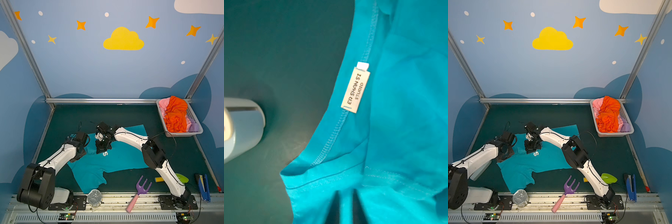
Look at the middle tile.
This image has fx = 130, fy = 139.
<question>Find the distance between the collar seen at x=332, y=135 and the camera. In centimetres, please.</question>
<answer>12.0 centimeters</answer>
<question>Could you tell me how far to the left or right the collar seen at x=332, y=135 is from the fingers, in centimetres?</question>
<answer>left by 1.2 centimeters</answer>
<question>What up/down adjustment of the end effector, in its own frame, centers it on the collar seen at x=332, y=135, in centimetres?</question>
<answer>up by 1.8 centimeters</answer>
